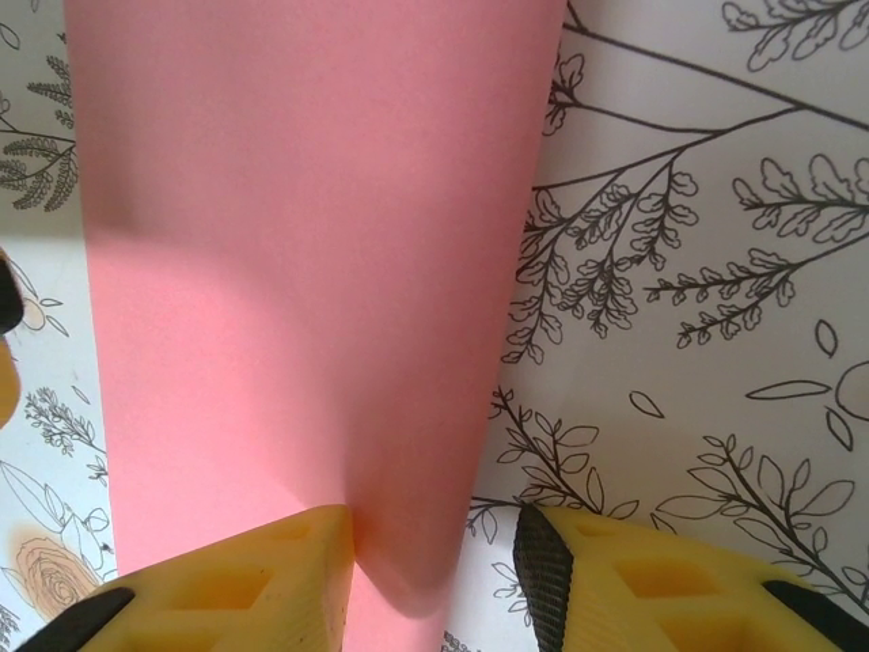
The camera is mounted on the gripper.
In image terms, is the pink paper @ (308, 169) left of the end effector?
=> yep
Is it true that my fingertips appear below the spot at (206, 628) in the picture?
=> nope
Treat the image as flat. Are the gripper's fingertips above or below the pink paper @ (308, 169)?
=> below
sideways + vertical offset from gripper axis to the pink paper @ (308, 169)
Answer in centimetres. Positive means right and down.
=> -2.2, -5.9
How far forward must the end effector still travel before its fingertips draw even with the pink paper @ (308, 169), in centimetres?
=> 1.7
